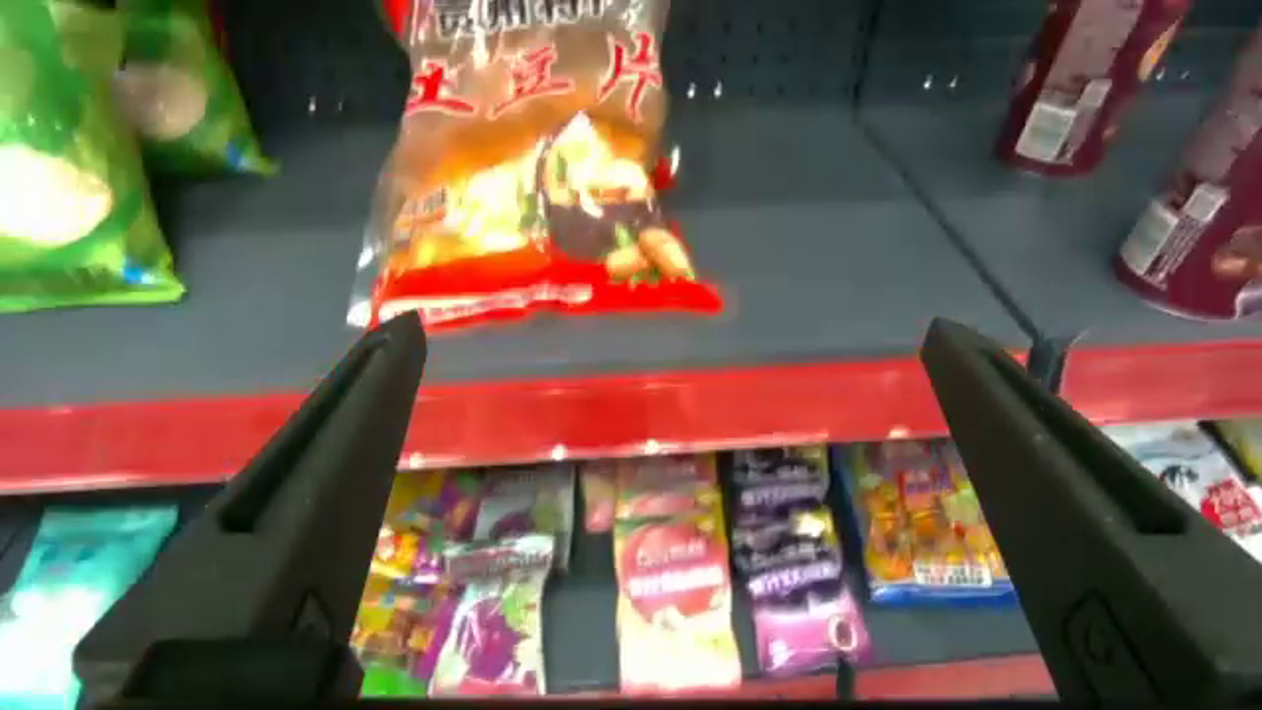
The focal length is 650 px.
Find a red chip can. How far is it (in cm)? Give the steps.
Pixel: (1101, 40)
Endpoints: (1032, 45), (1131, 98)
Apparent size = sqrt((1131 - 1032)^2 + (98 - 45)^2) = 112 px
Physical size: about 6.6 cm
Depth = focal length * physical size / apparent size = 650 * 6.6 / 112 = 38.3 cm
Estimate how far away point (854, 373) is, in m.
0.303
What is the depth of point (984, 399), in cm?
10.5
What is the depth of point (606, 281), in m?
0.318
